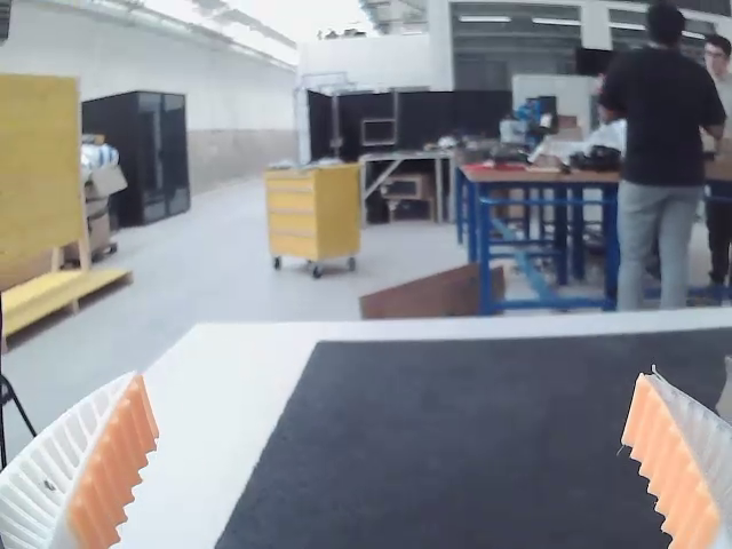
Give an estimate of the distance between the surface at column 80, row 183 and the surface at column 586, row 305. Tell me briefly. Around 13.2 ft, point to point.
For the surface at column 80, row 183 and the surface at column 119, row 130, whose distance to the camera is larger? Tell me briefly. the surface at column 119, row 130
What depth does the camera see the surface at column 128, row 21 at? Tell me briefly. Its depth is about 22.0 ft.
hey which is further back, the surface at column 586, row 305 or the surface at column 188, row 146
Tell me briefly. That's the surface at column 188, row 146.
